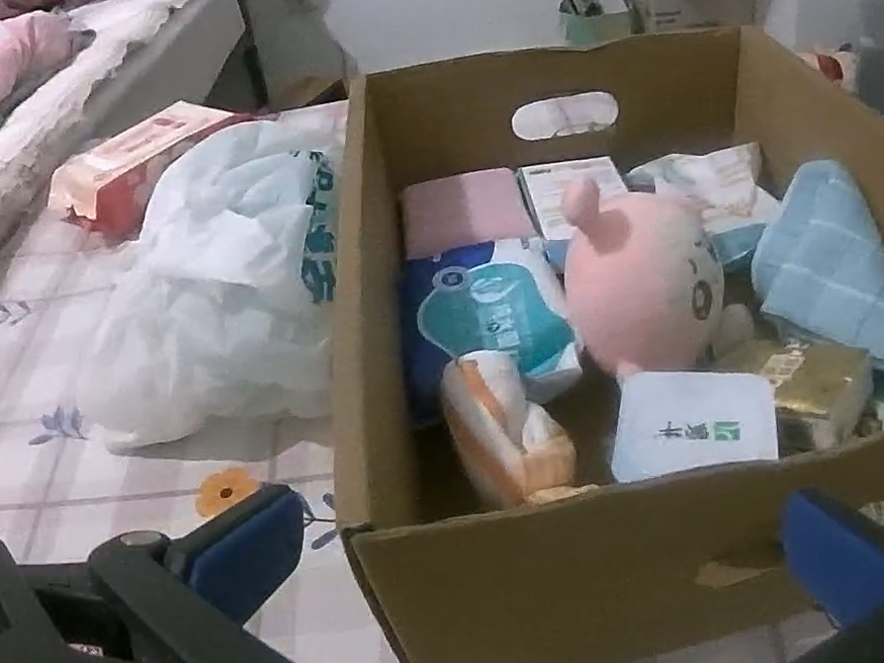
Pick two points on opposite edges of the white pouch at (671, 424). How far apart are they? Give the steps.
Real size: about 6.5 cm
Edges: (614, 430), (776, 415)
Size in the image = sqrt((776 - 614)^2 + (430 - 415)^2) = 163 px
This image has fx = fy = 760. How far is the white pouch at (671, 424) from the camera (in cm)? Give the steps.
Depth = focal length * real size / size in the image = 760 * 6.5 / 163 = 30.3 cm
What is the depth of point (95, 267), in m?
0.549
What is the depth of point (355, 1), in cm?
194.2
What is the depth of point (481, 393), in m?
0.326
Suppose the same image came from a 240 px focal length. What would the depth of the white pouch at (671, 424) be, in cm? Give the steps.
Depth = focal length * real size / size in the image = 240 * 6.5 / 163 = 9.6 cm
